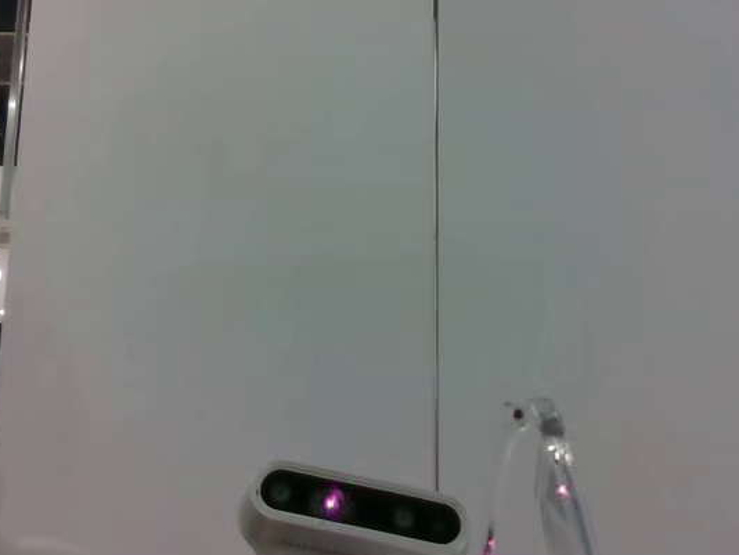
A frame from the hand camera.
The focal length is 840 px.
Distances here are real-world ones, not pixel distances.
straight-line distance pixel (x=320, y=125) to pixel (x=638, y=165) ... 31.6 cm
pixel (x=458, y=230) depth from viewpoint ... 81.2 cm
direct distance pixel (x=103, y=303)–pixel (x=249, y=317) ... 13.9 cm
